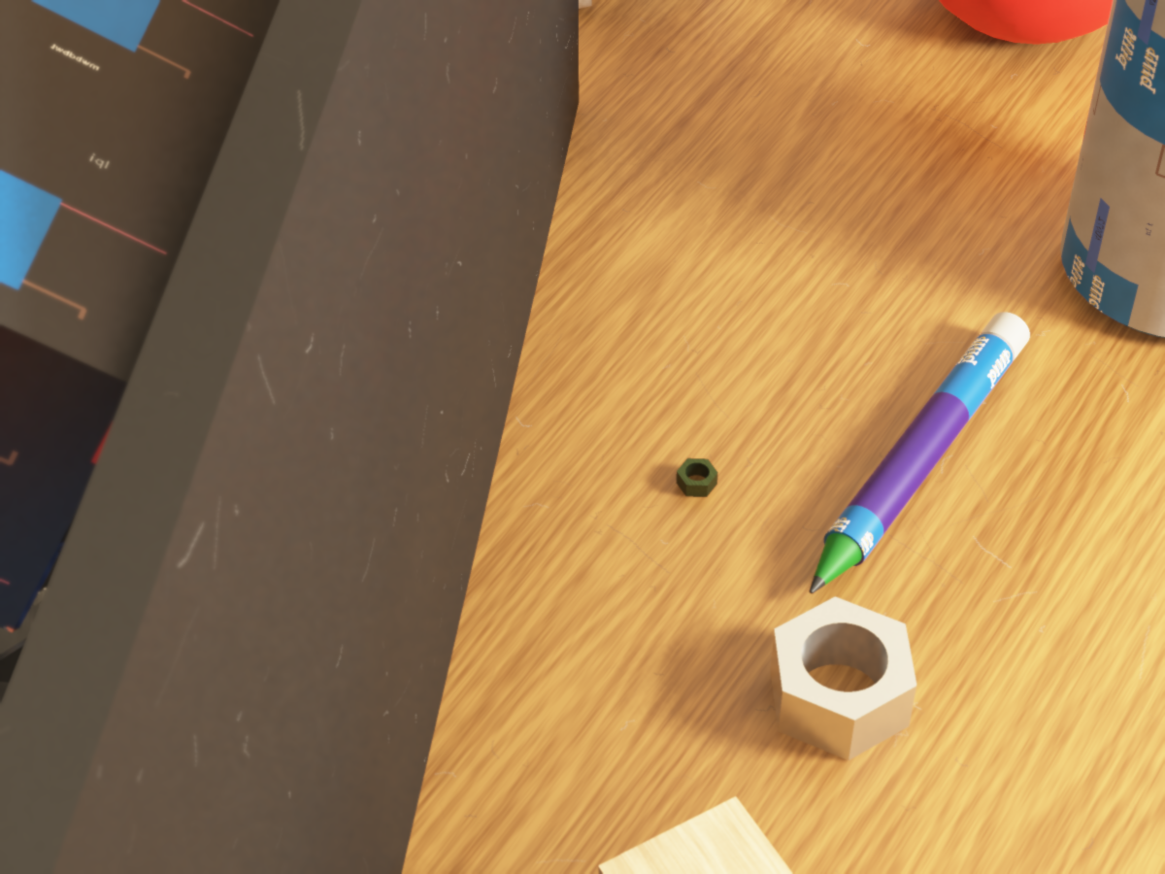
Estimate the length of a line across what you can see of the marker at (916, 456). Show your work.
Real size: about 1.2 cm
Endpoints: (897, 442), (932, 468)
Size in pixels = sqrt((932 - 897)^2 + (468 - 442)^2) = 44 px
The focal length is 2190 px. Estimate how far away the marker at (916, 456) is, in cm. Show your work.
Distance from the camera = focal length * real size / size in pixels = 2190 * 1.2 / 44 = 59.7 cm
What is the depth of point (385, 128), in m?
0.399
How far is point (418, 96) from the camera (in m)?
0.427
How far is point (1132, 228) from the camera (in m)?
0.598
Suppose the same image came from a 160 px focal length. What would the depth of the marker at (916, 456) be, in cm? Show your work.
Distance from the camera = focal length * real size / size in pixels = 160 * 1.2 / 44 = 4.4 cm
